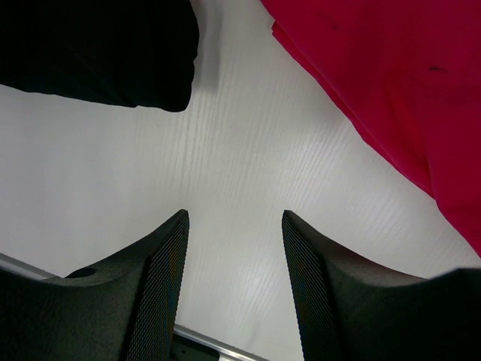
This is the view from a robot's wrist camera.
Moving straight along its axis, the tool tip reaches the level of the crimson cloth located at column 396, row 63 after 9.6 cm.
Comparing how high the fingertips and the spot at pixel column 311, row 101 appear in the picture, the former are lower.
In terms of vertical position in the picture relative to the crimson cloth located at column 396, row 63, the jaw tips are further down.
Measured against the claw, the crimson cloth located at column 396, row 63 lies right.
